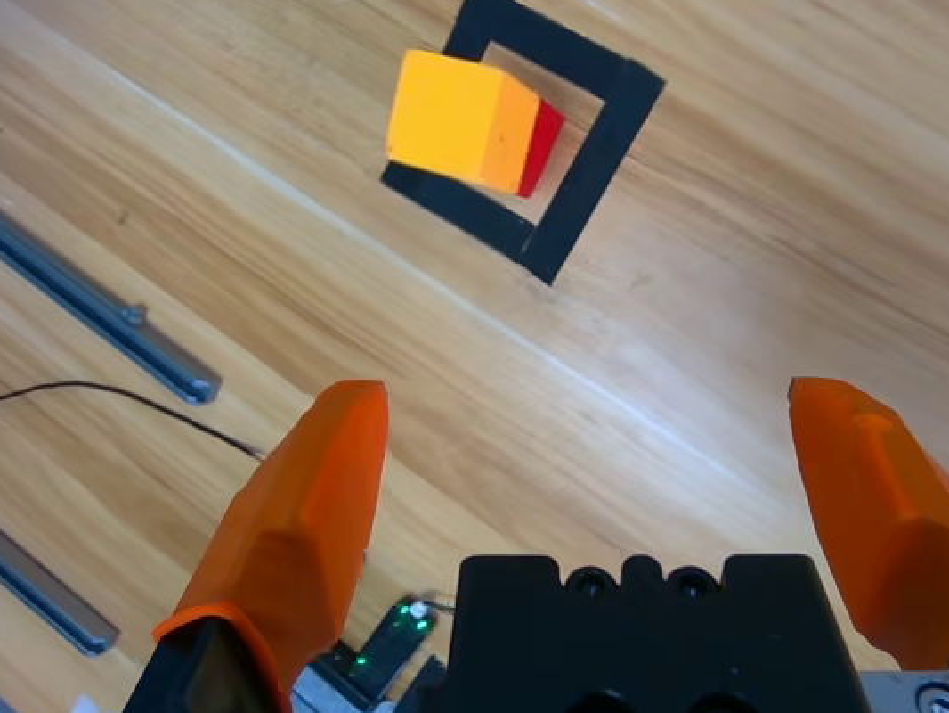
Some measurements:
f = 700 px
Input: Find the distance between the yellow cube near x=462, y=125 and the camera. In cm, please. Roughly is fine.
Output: approximately 24 centimetres
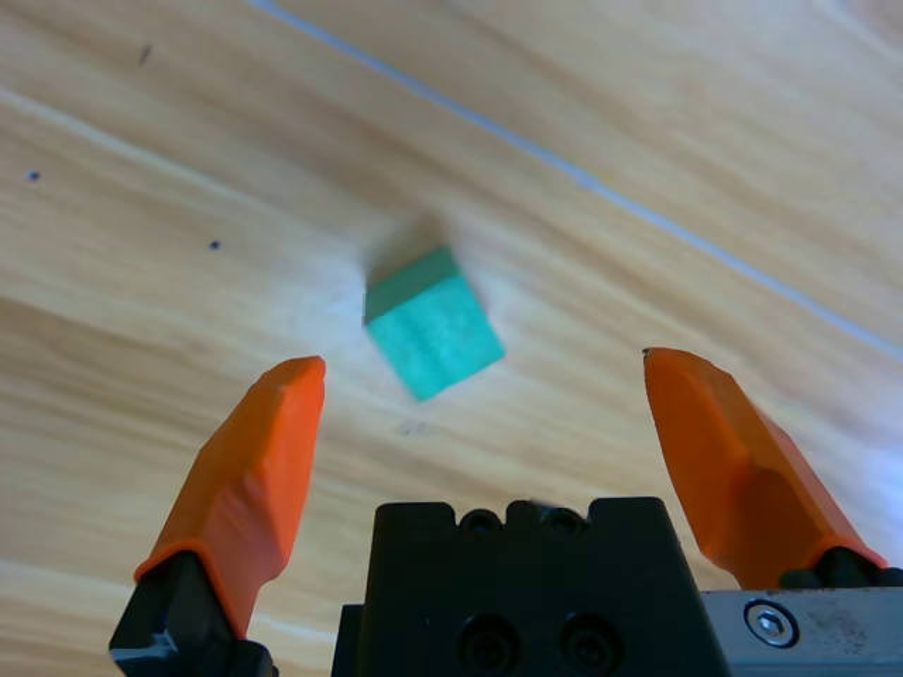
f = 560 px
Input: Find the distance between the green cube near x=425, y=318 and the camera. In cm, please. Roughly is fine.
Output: approximately 20 centimetres
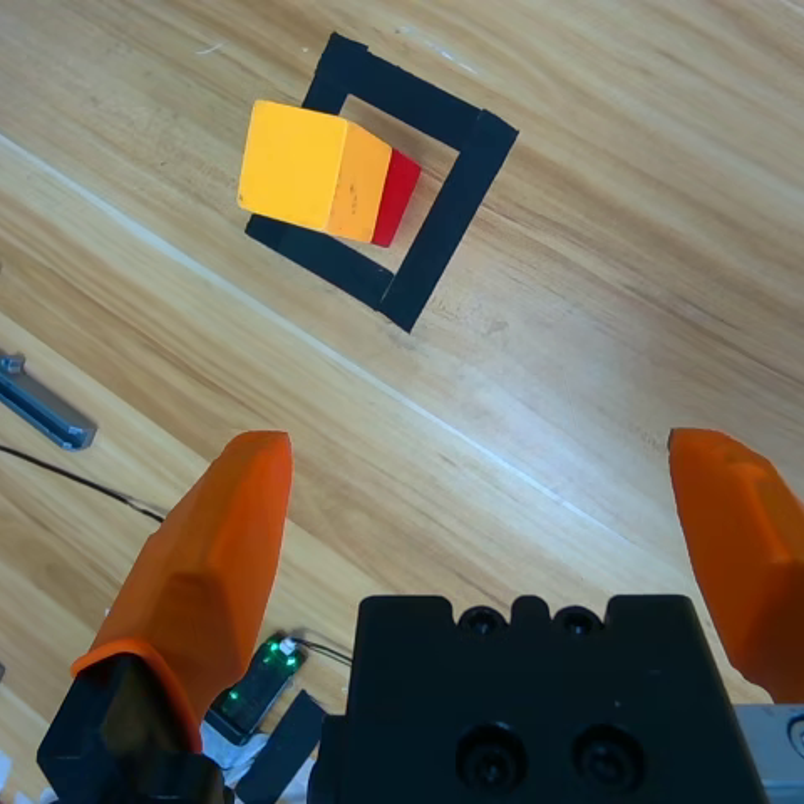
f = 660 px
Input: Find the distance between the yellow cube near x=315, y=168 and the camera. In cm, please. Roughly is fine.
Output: approximately 23 centimetres
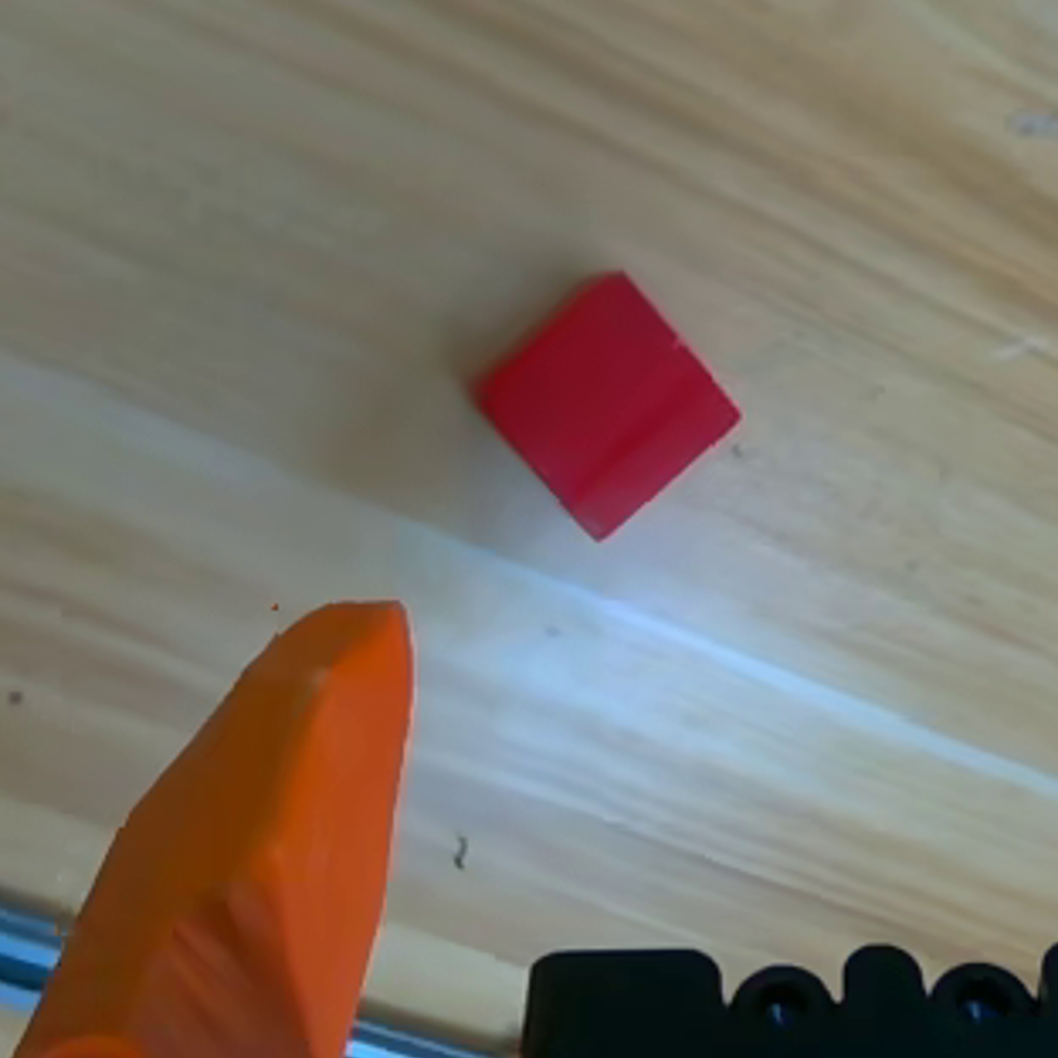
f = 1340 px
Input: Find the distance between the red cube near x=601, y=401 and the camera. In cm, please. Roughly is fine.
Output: approximately 28 centimetres
